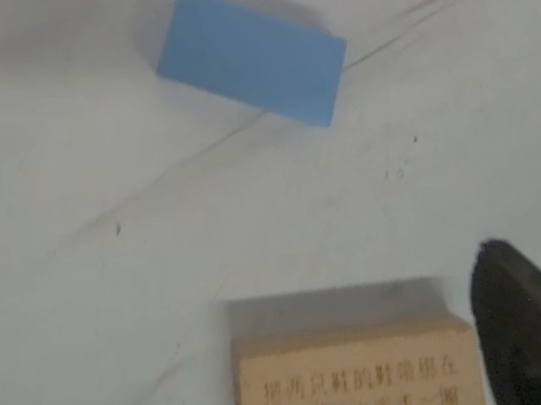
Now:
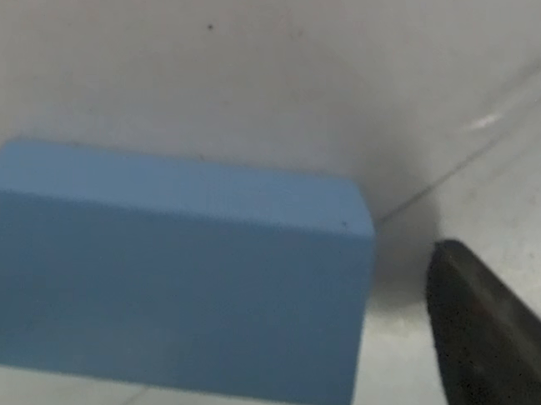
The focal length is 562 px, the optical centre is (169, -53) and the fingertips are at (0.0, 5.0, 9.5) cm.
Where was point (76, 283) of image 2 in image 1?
[219, 37]
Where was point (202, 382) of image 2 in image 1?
[264, 104]
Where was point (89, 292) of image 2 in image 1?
[224, 42]
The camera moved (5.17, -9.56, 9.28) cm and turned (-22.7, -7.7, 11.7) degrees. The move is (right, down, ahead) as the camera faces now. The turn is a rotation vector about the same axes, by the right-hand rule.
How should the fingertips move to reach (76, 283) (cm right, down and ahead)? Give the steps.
Same point in image 1: (219, 37)
Lens distortion: small
With the camera's turn undone = (219, 37) rotated by (22.7, 7.7, -11.7) degrees = (293, -209)
Shift in y = -209 − 283 = -492 px
Pixels from centre = -209 − (-53) = -156 px
Depth = (focal length × move down − pixels from centre × move ahead) ÷ shift = (562 × (-9.56) − (-156) × 9.28) ÷ (-492) = (-5372.72 − (-1447.68)) ÷ (-492) = -3925.04 ÷ (-492) = 8.0 cm
Right of the camera ≈ -1.3 cm
Down from the camera ≈ 4.5 cm
From the fingertips = (right, down, depth) − fingertips = (-1.3, 4.5, 8.0) − (0.0, 5.0, 9.5) = (-1.3, -0.5, -1.5) cm
Between the fingers? maybe
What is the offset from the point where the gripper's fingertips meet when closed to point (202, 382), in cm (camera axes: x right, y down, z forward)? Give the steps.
Same point in image 1: (264, 104)
Lens distortion: small
With the camera's turn undone = (264, 104) rotated by (22.7, 7.7, -11.7) degrees = (349, -151)
Shift in y = -151 − 382 = -533 px
Pixels from centre = -151 − (-53) = -98 px
Depth = (focal length × move down − pixels from centre × move ahead) ÷ shift = (562 × (-9.56) − (-98) × 9.28) ÷ (-533) = (-5372.72 − (-909.44)) ÷ (-533) = -4463.28 ÷ (-533) = 8.4 cm
Right of the camera ≈ 0.5 cm
Down from the camera ≈ 6.1 cm
From the fingertips = (right, down, depth) − fingertips = (0.5, 6.1, 8.4) − (0.0, 5.0, 9.5) = (0.5, 1.1, -1.1) cm
Between the fingers? yes
